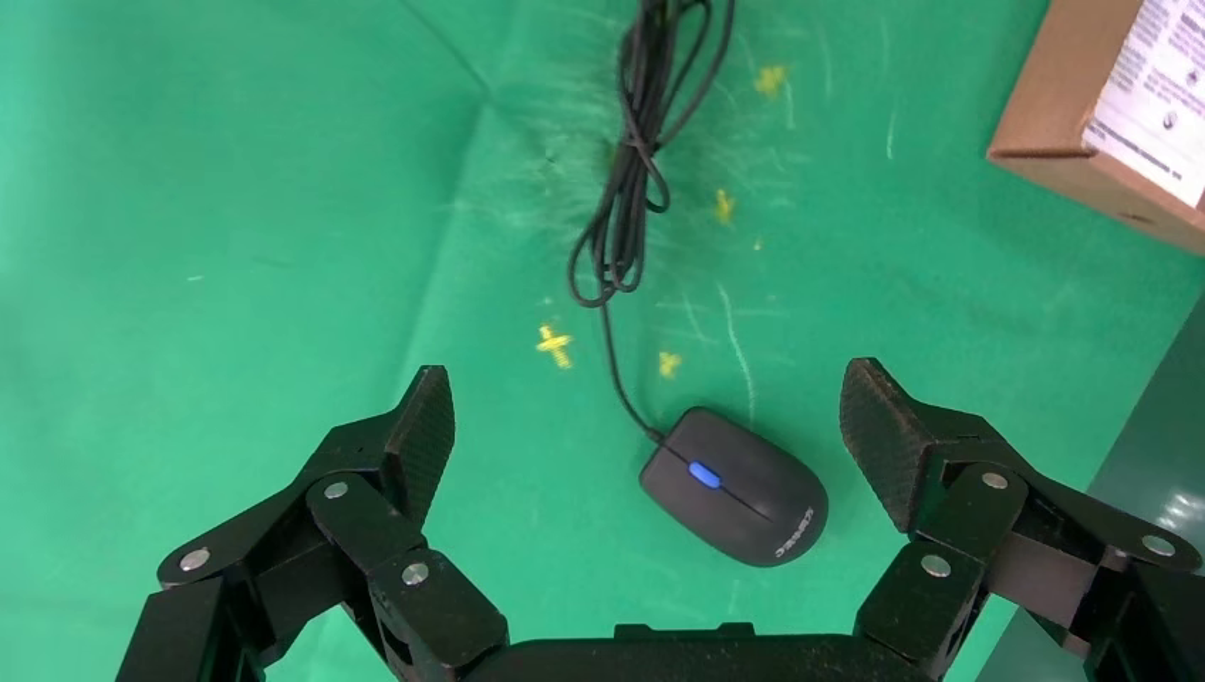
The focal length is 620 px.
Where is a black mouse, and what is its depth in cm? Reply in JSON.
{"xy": [735, 486], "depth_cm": 30.1}
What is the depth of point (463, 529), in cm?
28.9
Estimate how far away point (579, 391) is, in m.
0.286
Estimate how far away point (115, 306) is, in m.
0.225
